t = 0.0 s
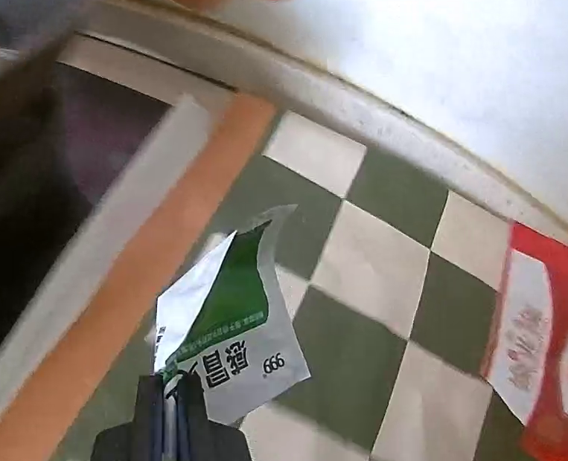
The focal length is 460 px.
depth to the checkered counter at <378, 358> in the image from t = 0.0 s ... 0.304 metres
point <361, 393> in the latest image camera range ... 0.286 metres
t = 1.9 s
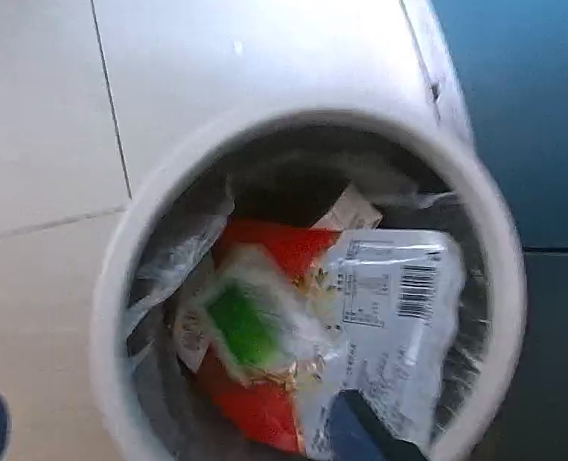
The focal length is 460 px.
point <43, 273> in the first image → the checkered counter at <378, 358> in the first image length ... 0.233 metres
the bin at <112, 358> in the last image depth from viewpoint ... 0.198 metres
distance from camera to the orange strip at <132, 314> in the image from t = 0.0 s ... 0.263 metres
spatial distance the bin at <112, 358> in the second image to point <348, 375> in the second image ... 0.145 metres
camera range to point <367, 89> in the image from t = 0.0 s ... 0.358 metres
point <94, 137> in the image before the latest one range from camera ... 0.327 metres
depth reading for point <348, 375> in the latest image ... 0.271 metres
